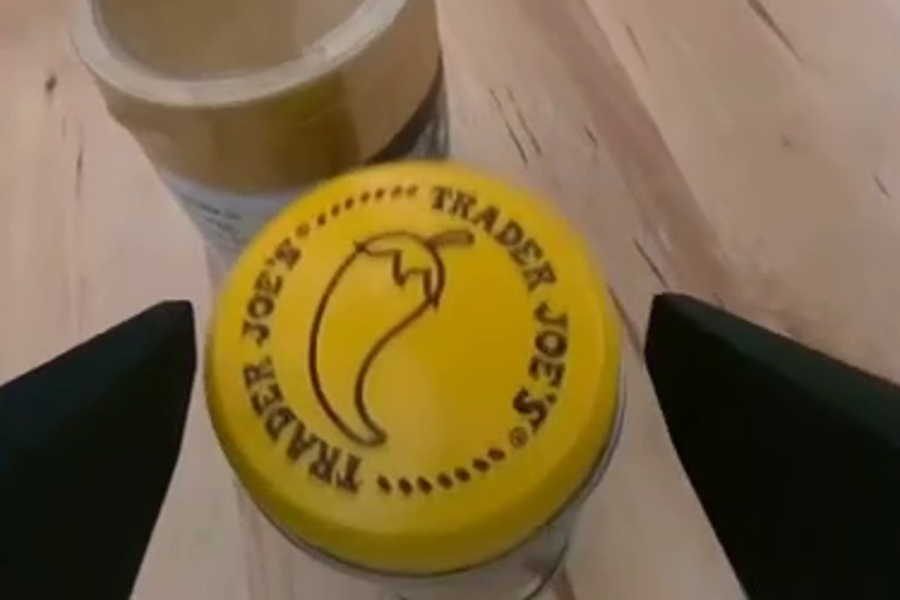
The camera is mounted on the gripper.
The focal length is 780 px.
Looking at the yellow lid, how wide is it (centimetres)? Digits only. 5
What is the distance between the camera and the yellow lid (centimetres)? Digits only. 9
